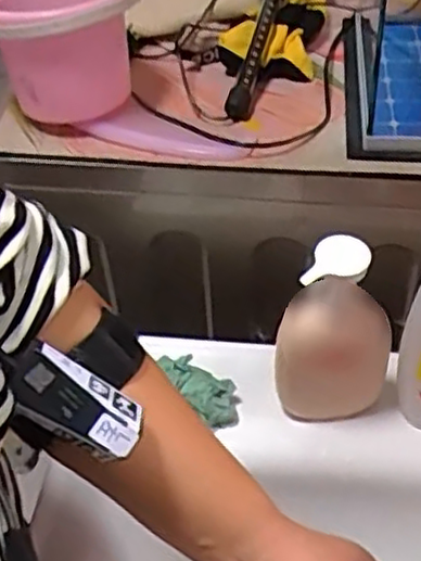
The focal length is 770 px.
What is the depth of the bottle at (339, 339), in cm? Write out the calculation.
Edge pixels: (335, 234), (335, 420)
Physical size ≈ 13.8 cm
Size in the image = 420 - 234 = 186 px
Depth = focal length * physical size / size in the image = 770 * 13.8 / 186 = 57.1 cm
